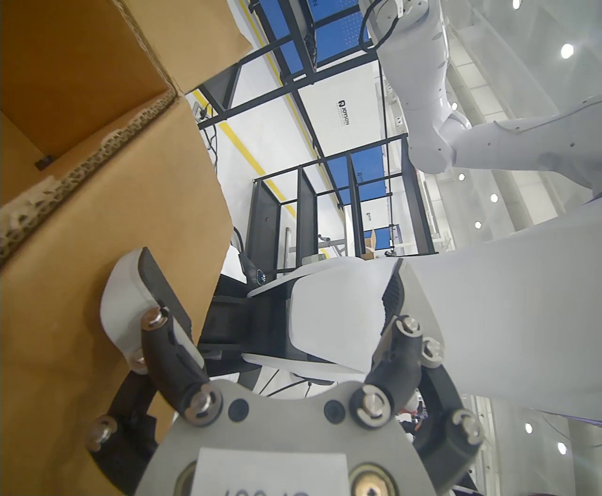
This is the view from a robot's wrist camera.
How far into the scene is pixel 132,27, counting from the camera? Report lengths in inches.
4.3 inches
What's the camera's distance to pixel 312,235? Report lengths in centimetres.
160.8 centimetres
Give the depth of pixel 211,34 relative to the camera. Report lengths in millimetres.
171 millimetres
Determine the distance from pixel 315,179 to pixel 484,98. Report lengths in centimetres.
365.1 centimetres
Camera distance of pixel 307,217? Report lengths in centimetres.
157.0 centimetres
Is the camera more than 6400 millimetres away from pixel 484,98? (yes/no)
no
